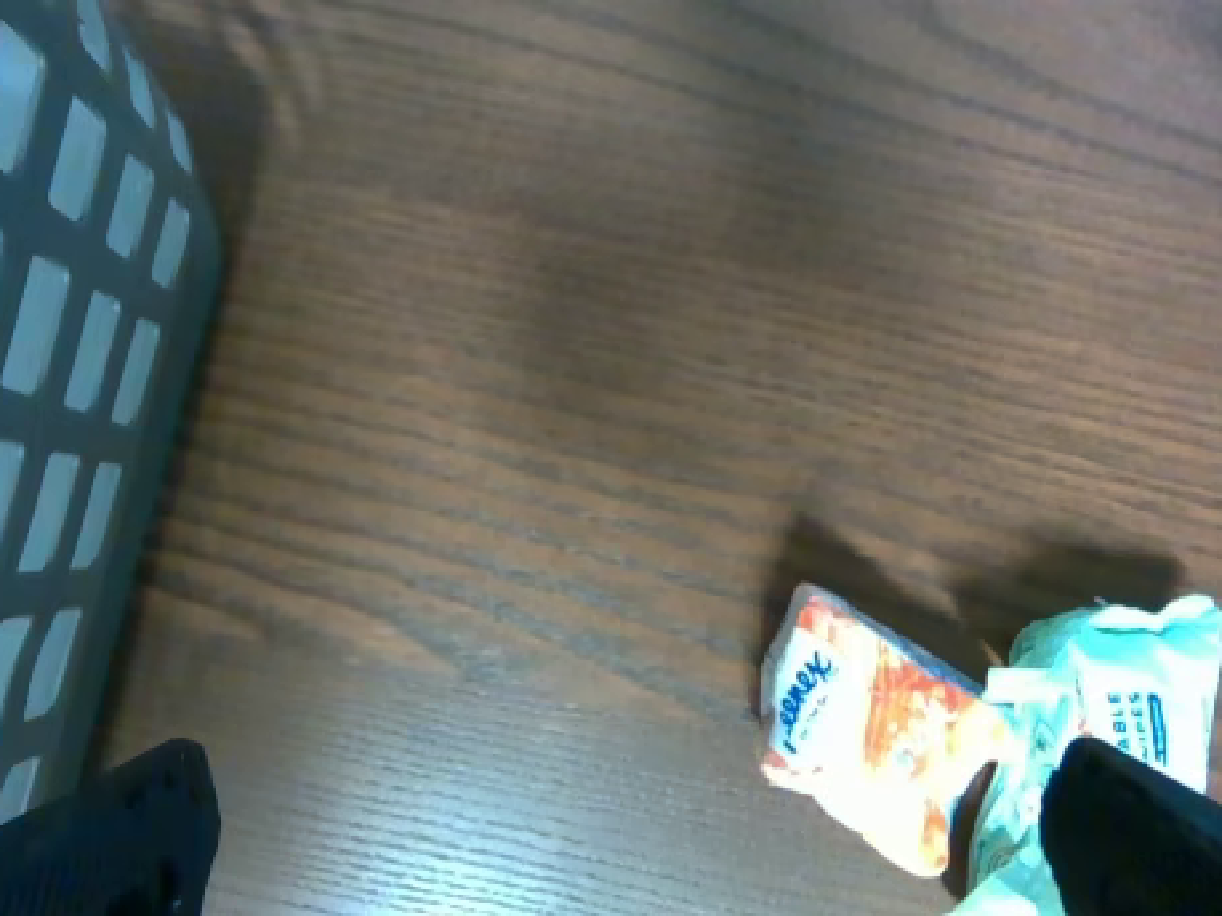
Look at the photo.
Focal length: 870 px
Prompt: Does the snack located at (x=890, y=733) fit in 30mm of space side to side?
A) Yes
B) No
Response: B

